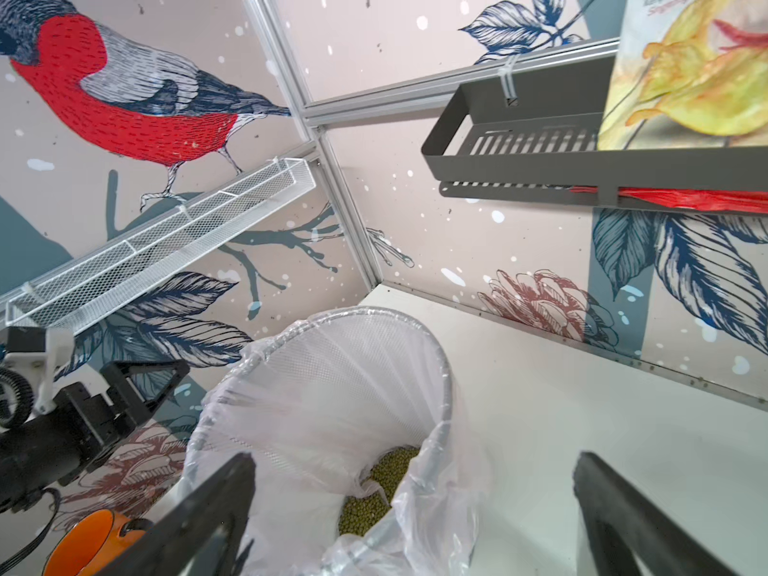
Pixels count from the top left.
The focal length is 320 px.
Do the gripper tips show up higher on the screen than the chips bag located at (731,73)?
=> No.
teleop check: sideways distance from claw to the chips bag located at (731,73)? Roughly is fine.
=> I'd say 0.22 m right.
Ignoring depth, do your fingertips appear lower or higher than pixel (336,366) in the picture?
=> The fingertips are lower in the picture.
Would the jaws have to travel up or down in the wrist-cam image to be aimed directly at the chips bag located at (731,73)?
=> Go up.
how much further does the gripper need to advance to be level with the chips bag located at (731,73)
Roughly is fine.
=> Looks like 0.20 m.
